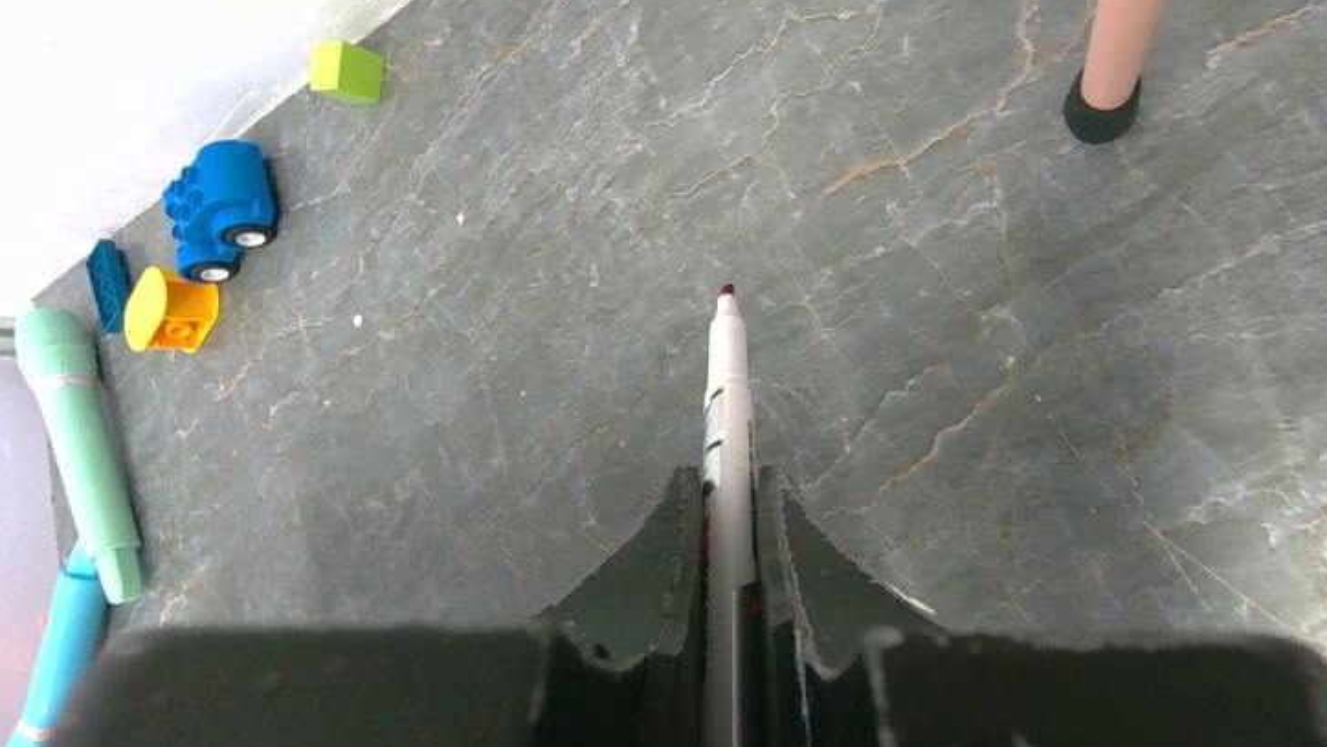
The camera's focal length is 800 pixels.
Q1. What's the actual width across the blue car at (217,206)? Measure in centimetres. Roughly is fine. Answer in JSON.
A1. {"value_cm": 6}

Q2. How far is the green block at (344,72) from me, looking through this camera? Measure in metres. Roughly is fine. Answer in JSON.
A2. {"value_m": 0.40}

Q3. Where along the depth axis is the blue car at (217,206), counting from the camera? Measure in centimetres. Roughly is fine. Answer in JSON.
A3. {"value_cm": 45}

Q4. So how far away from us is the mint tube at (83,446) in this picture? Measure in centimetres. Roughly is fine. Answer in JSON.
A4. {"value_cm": 57}

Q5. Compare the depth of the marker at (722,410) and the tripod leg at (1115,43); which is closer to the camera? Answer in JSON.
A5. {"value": "marker"}

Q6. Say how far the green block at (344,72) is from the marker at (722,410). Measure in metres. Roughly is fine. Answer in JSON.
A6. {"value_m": 0.36}

